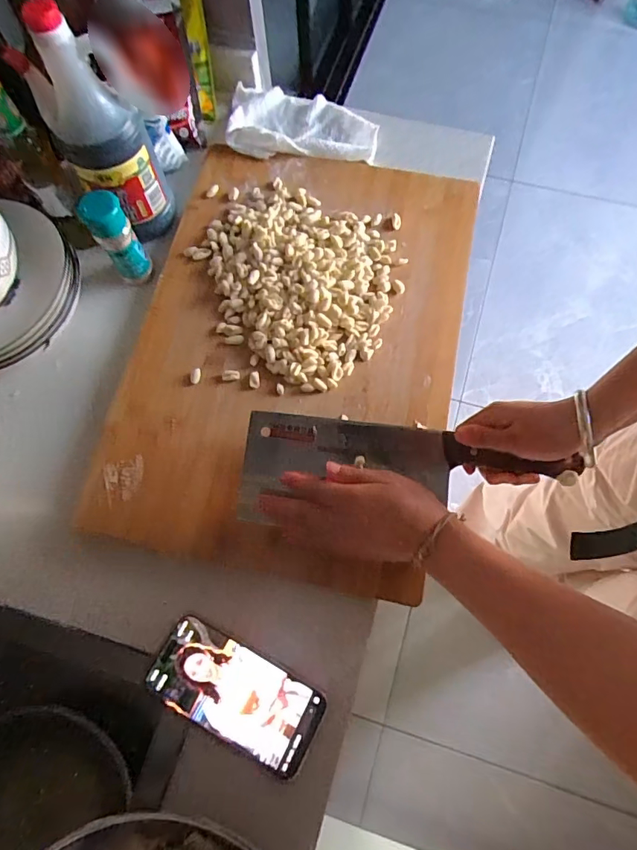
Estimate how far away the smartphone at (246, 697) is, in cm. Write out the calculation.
Edges: (161, 649), (311, 742)
Actual size across the line of sight: about 15.0 cm
Apparent size = sqrt((311 - 161)^2 + (742 - 649)^2) = 176 px
Focal length: about 480 px
Depth = focal length * actual size / apparent size = 480 * 15.0 / 176 = 40.9 cm
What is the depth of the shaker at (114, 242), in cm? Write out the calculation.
Edges: (85, 192), (148, 279)
Actual size across the line of sight: about 11.5 cm
Apparent size = sqrt((148 - 85)^2 + (279 - 192)^2) = 107 px
Depth = focal length * actual size / apparent size = 480 * 11.5 / 107 = 51.6 cm
